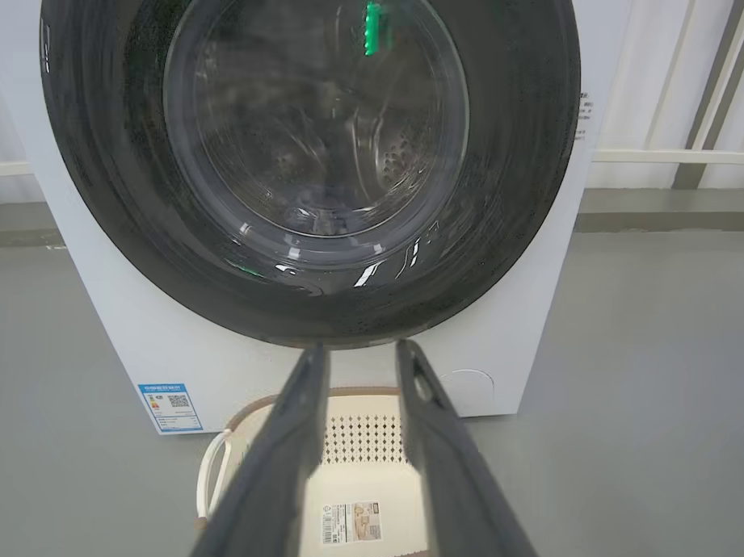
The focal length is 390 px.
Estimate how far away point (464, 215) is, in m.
0.395
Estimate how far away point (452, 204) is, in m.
0.403
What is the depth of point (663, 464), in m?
0.558
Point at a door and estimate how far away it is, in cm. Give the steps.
Pixel: (101, 161)
Endpoints: (69, 174), (563, 174)
Size in the image = 563 - 69 = 494 px
Real size ~ 43.6 cm
Distance from the camera = focal length * real size / size in the image = 390 * 43.6 / 494 = 34.4 cm
